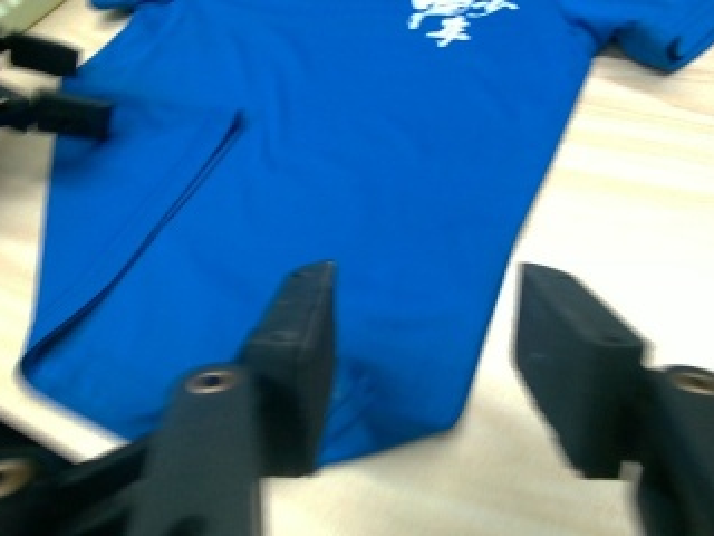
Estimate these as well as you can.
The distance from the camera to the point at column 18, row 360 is 21.9 cm.
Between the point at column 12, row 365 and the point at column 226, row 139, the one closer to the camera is the point at column 12, row 365.
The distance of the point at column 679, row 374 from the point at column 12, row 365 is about 25.2 cm.
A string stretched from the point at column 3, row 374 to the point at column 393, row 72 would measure 24.6 cm.
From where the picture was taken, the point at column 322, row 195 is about 23.8 cm away.
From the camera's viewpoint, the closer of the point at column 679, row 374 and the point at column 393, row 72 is the point at column 679, row 374.
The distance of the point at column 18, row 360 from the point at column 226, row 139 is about 14.7 cm.
